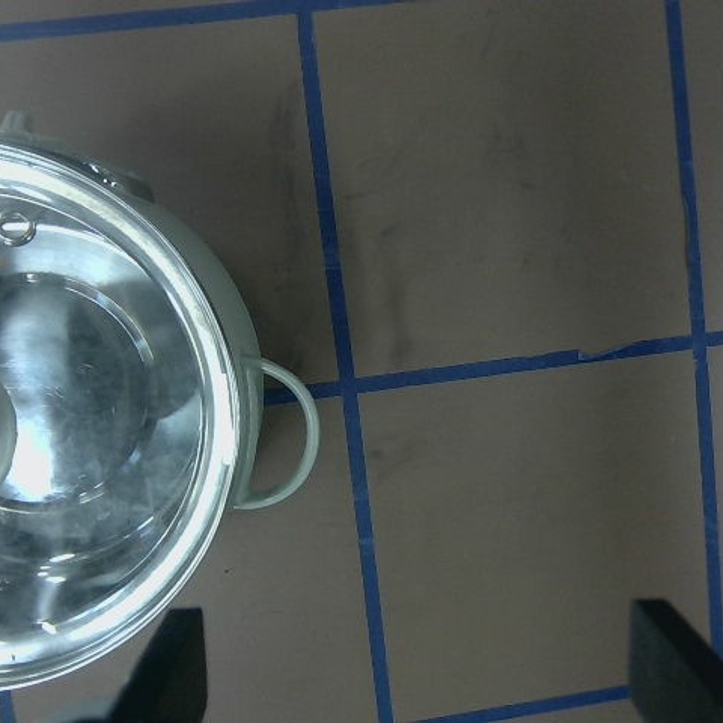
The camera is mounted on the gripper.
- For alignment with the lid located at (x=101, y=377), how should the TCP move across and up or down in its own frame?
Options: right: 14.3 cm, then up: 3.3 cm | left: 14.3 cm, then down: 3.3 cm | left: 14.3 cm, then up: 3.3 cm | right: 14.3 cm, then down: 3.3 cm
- left: 14.3 cm, then up: 3.3 cm
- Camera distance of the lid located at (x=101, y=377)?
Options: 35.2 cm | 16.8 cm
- 35.2 cm
